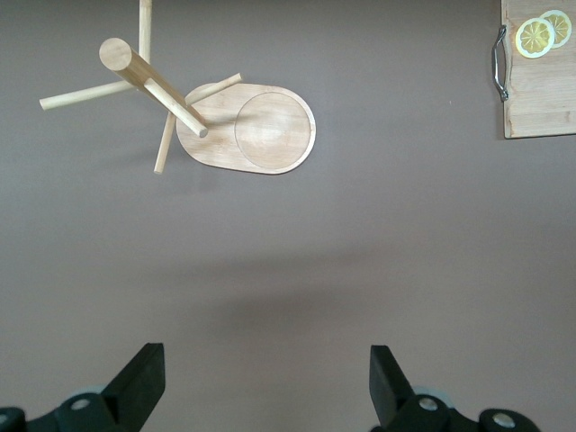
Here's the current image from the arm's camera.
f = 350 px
Could you estimate how far the point at 311,362 is from the camera?
A. 34 centimetres
B. 60 centimetres
C. 181 centimetres
D. 104 centimetres
Answer:
B.
Could you estimate how far the point at 400,121 is from the camera?
A. 32 centimetres
B. 56 centimetres
Answer:
B.
Could you estimate how far the point at 383,370 is from the camera?
A. 13 centimetres
B. 8 centimetres
Answer:
A.
Could you estimate how far the point at 543,267 is from the camera?
A. 130 centimetres
B. 60 centimetres
Answer:
B.
Could you estimate how far the point at 130,175 is from the camera?
A. 81 centimetres
B. 55 centimetres
C. 38 centimetres
D. 26 centimetres
Answer:
B.
Could you estimate how far the point at 472,254 is from the camera?
A. 59 centimetres
B. 31 centimetres
C. 113 centimetres
D. 16 centimetres
Answer:
A.
Tell me how far into the scene the point at 105,304 sits, measured from the camera.
A. 14 centimetres
B. 57 centimetres
C. 28 centimetres
D. 118 centimetres
Answer:
B.
The point at 311,362 is how far from the point at 543,267?
A. 43 centimetres
B. 30 centimetres
Answer:
A.
